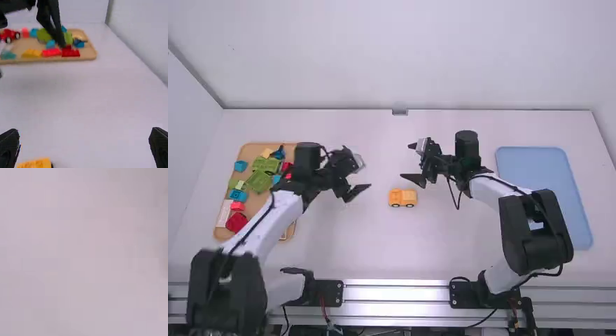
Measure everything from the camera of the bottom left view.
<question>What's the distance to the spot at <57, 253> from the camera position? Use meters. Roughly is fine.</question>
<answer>0.30 meters.</answer>
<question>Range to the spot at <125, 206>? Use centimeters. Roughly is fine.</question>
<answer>Estimated at 31 centimeters.</answer>
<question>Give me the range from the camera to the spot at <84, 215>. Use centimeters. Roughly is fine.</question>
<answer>Roughly 32 centimeters.</answer>
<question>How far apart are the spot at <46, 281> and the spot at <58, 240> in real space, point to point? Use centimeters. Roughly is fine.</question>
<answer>4 centimeters or so.</answer>
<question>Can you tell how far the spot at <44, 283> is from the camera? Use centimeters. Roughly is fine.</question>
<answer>It's about 29 centimeters away.</answer>
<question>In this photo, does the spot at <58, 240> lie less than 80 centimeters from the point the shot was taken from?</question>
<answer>yes</answer>
